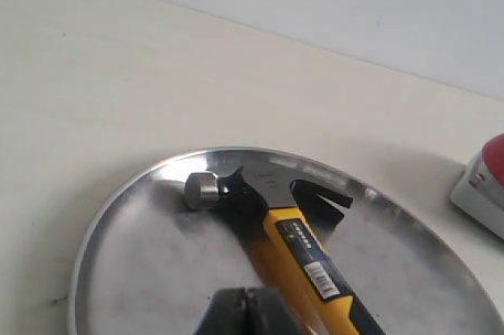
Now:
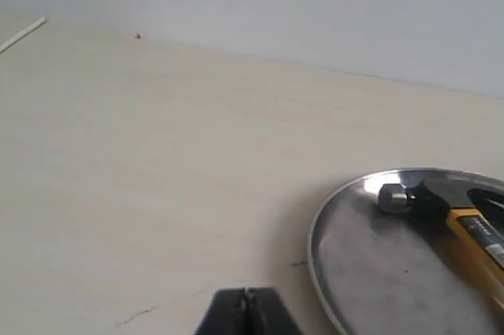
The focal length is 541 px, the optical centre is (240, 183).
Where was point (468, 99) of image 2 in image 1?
[302, 51]
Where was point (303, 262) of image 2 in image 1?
[64, 299]
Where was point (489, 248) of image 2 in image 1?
[308, 268]
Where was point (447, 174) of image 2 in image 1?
[270, 156]
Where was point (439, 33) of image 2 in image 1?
out of view
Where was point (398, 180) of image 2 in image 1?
[211, 164]
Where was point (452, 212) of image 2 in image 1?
[271, 213]
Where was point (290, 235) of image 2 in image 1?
[54, 249]
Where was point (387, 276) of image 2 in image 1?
[183, 307]
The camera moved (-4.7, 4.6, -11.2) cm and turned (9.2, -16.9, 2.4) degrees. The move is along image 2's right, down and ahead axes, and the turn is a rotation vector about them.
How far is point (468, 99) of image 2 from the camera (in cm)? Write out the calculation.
Match in image 1: (302, 51)
Lens distortion: small
Corrected for the turn = (302, 51) rotated by (-9.2, 16.9, -2.4) degrees = (466, 128)
Disparity in y = 128 - 99 = 29 px
Pixels from centre = 128 - 183 = -55 px
Depth = (focal length * move down - pixels from centre * move ahead) / disparity = (541 * 4.6 - (-55) * (-11.2)) / 29 = (2488.6 - 616) / 29 = 1872.6 / 29 = 64.6 cm
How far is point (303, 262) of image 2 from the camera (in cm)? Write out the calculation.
Match in image 1: (64, 299)
Lens distortion: small
Corrected for the turn = (64, 299) rotated by (-9.2, 16.9, -2.4) degrees = (232, 390)
Disparity in y = 390 - 262 = 128 px
Pixels from centre = 390 - 183 = 207 px
Depth = (focal length * move down - pixels from centre * move ahead) / disparity = (541 * 4.6 - 207 * (-11.2)) / 128 = (2488.6 - (-2318.4)) / 128 = 4807 / 128 = 37.6 cm
